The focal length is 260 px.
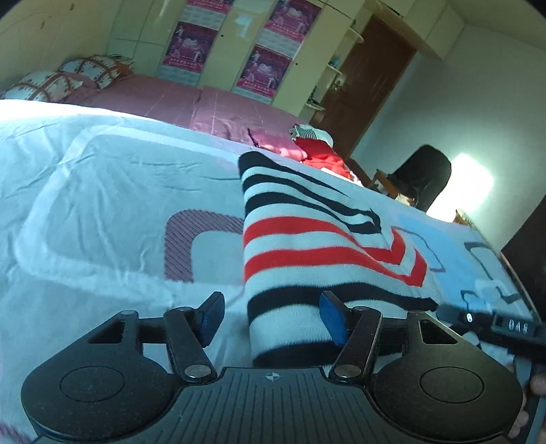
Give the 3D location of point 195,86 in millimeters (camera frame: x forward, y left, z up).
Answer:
(1973, 722, 1404)

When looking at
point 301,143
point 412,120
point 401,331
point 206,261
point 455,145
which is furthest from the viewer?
point 412,120

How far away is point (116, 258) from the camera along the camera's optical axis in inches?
6.52

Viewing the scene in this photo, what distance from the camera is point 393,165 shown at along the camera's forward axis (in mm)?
2865

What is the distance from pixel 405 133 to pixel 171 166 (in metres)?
3.238

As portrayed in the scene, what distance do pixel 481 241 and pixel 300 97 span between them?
7.132ft

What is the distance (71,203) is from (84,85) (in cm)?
124.7

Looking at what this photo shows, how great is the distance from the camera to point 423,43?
6.521ft

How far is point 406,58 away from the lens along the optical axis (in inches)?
95.54

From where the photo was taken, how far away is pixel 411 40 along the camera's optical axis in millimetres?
2124

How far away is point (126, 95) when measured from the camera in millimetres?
1051

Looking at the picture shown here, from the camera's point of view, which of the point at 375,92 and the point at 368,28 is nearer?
the point at 368,28

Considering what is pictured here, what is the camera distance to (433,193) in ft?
7.456

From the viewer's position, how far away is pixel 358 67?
8.240 feet

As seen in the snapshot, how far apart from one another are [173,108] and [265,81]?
1343 mm

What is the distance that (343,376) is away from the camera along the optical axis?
0.059 metres

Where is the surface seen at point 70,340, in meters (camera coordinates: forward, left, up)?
(0.108, 0.120, -0.059)

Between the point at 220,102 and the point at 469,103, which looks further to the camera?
the point at 469,103

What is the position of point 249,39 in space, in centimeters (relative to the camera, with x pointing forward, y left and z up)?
(174.9, 21.9, 176.5)

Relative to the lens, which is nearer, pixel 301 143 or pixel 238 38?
pixel 301 143

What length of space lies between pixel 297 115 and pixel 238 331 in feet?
8.682

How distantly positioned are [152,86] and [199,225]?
5.227ft

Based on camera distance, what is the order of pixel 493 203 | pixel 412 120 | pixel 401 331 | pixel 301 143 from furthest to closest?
pixel 412 120 > pixel 493 203 > pixel 301 143 > pixel 401 331
